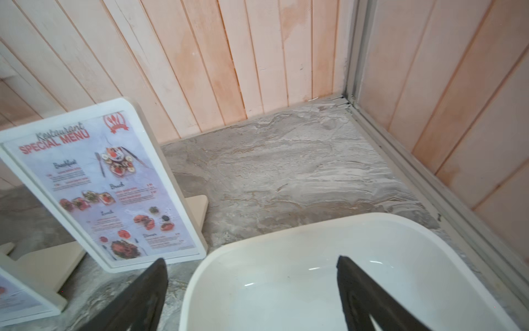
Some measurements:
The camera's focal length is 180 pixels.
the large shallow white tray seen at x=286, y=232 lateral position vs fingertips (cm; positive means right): 2.9
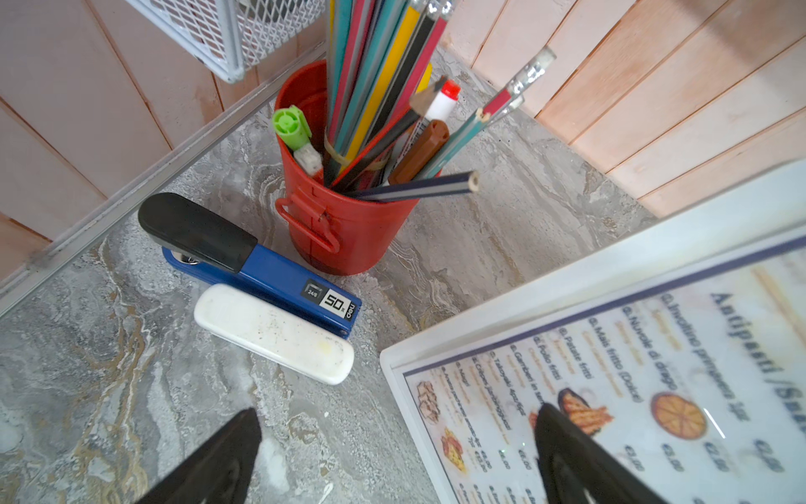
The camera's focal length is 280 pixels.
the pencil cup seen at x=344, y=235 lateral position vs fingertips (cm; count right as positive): -3.2
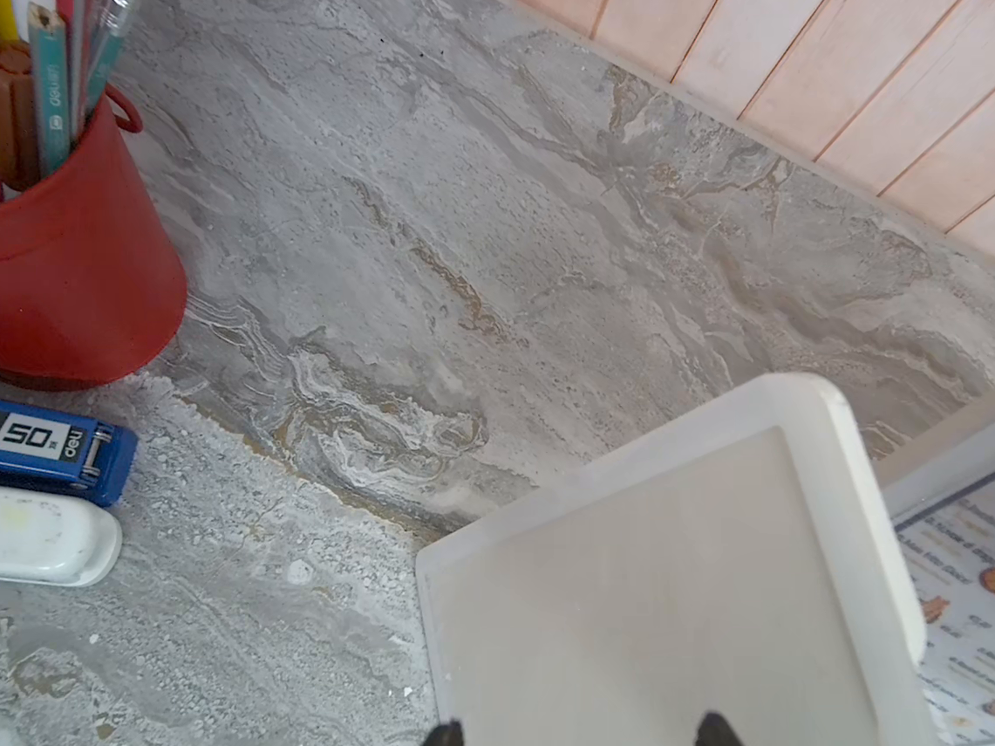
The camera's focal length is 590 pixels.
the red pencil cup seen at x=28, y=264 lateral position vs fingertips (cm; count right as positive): -17.5
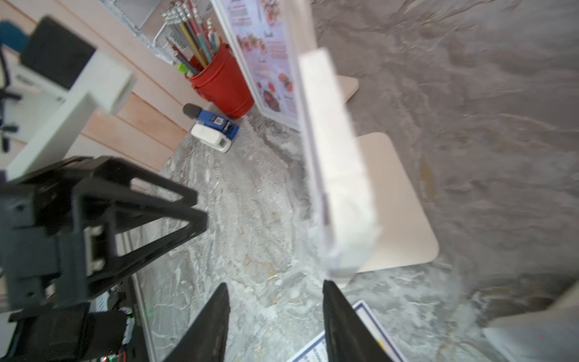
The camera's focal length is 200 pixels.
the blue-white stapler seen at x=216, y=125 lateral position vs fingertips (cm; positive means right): -13.5
